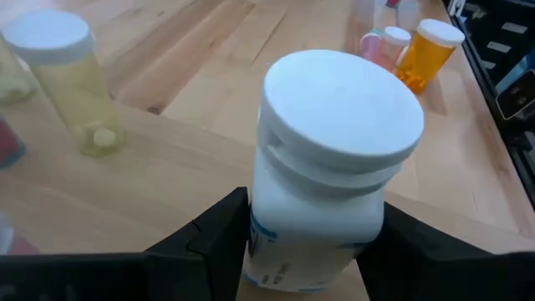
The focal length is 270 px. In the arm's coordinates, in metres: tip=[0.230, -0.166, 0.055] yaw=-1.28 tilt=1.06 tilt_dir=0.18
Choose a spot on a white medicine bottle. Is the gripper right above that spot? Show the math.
White medicine bottle: pixel (330, 176)
Going straight down, the gripper lands at: (295, 200)
Error right in the image ≈ -0.005 m (measured parallel to the ground, though from here the point appears right of the landing spot)
Error up in the image ≈ -0.019 m (measured parallel to the ground, though from here the point appears above the landing spot)
Image right, in the arm's axes = (cos(yaw), sin(yaw)) = (cos(-1.28), sin(-1.28)) = (0.287, -0.958)
Image up, in the arm's axes = (-sin(yaw), cos(yaw)) = (0.958, 0.287)
Move = error right × image right + error up × image up = -0.005 × (0.287, -0.958) + (-0.019) × (0.958, 0.287) = (-0.020, -0.001) m
Target = tip + move = (0.230, -0.166) + (-0.020, -0.001) = (0.210, -0.167) m
Length of the move = √((-0.020)² + (-0.001)²) = 0.02002 m
Lined up (within 0.02 m)? 0.02002 ≥ 0.02, so no
